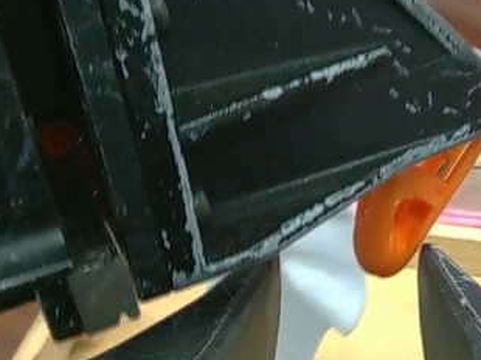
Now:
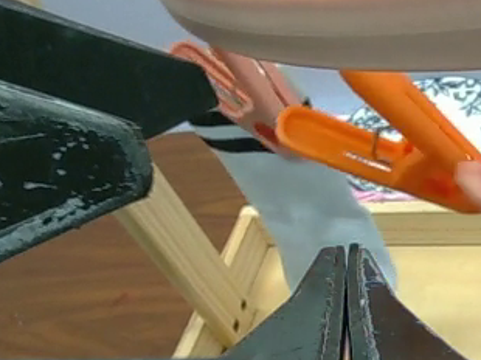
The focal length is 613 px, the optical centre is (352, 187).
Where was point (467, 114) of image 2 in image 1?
hidden
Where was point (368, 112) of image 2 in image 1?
hidden
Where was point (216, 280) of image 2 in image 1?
hidden
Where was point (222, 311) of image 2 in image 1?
hidden
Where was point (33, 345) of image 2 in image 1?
out of view
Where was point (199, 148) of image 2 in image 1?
hidden
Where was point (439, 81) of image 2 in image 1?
hidden
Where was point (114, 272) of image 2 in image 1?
out of view
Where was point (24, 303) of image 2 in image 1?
out of view
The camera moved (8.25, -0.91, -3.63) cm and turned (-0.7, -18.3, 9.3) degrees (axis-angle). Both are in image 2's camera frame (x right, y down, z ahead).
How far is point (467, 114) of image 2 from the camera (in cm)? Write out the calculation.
In image 1: hidden, so can't triangulate
Estimated depth ≈ 71.5 cm
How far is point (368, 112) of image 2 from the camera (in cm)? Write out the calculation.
In image 1: hidden, so can't triangulate
Estimated depth ≈ 74.9 cm
